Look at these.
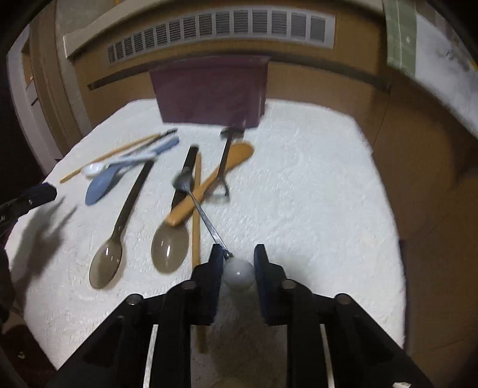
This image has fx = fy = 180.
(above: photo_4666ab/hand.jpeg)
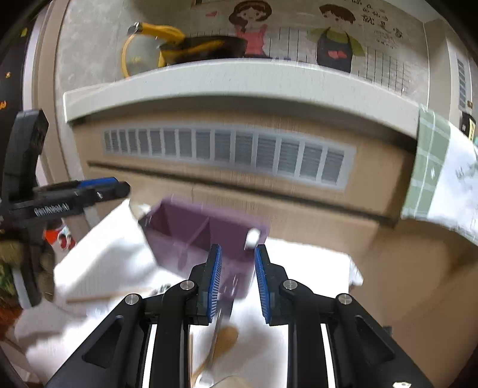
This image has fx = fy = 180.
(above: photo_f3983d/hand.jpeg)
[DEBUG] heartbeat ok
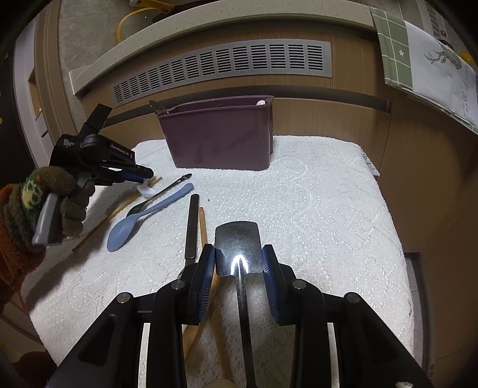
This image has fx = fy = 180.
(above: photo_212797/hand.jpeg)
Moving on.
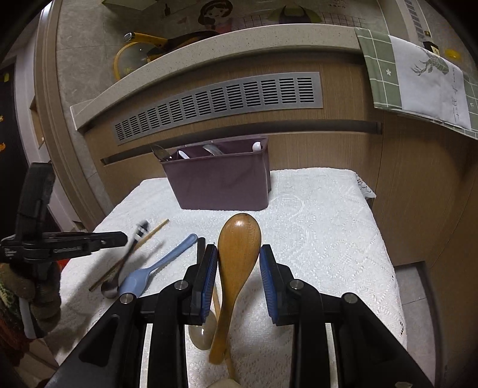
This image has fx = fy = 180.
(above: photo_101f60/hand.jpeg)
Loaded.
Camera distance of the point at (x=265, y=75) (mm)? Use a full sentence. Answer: The distance between the lens and the point at (x=265, y=75) is 308mm.
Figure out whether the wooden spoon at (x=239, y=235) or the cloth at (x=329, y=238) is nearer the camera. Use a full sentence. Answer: In this photo, of the cloth at (x=329, y=238) and the wooden spoon at (x=239, y=235), the one closer to the camera is the wooden spoon.
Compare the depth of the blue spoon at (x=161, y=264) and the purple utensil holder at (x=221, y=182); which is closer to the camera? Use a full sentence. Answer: Between the blue spoon at (x=161, y=264) and the purple utensil holder at (x=221, y=182), the lens is nearest to the blue spoon.
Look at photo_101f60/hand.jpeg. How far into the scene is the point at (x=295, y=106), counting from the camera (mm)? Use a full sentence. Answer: The point at (x=295, y=106) has a depth from the camera of 332mm.
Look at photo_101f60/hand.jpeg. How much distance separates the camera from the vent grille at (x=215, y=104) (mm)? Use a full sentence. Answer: The picture puts the vent grille at (x=215, y=104) at a depth of 368mm.
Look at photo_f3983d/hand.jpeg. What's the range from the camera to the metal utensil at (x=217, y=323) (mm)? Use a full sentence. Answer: The metal utensil at (x=217, y=323) sits 229mm from the camera.
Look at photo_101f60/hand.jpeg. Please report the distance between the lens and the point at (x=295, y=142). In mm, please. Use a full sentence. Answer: The point at (x=295, y=142) is at a depth of 379mm.
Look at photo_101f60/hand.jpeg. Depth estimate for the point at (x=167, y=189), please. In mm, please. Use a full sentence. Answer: The point at (x=167, y=189) sits 448mm from the camera.
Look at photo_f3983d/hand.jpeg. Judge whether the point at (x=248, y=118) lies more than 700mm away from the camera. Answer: No
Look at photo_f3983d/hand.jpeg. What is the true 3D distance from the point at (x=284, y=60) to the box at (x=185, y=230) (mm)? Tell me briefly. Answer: Straight-line distance, the point at (x=284, y=60) to the box at (x=185, y=230): 783mm.
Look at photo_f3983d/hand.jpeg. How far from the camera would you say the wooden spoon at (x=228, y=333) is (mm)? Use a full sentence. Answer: Along the camera's viewing axis, the wooden spoon at (x=228, y=333) is 215mm out.
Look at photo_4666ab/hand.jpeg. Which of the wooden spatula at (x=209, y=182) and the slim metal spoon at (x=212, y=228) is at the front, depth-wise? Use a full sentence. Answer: Looking at the wooden spatula at (x=209, y=182) and the slim metal spoon at (x=212, y=228), what sits nearer the lens is the slim metal spoon.
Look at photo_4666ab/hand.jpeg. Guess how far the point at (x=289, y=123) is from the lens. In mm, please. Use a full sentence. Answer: The point at (x=289, y=123) has a depth from the camera of 277mm.
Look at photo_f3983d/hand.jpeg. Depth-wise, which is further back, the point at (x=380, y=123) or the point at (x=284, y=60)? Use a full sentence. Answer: Of the pair the point at (x=380, y=123) and the point at (x=284, y=60), the one farther out is the point at (x=284, y=60).
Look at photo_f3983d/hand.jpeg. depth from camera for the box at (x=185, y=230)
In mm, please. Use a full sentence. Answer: From where the picture was taken, the box at (x=185, y=230) is about 318mm away.
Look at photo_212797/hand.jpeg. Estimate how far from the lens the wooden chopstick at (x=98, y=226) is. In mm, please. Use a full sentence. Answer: The distance between the camera and the wooden chopstick at (x=98, y=226) comes out to 230mm.
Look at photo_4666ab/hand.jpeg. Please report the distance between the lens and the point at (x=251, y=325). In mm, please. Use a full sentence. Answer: Relative to the camera, the point at (x=251, y=325) sits at a depth of 103mm.
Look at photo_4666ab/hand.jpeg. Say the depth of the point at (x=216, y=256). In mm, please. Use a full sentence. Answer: The camera is separated from the point at (x=216, y=256) by 108mm.
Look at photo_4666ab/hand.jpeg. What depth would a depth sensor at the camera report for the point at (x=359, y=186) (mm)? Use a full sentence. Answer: The depth of the point at (x=359, y=186) is 181mm.
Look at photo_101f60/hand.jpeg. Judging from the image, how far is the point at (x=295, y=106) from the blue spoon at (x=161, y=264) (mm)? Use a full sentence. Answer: Taking depth into account, the point at (x=295, y=106) and the blue spoon at (x=161, y=264) are 382mm apart.
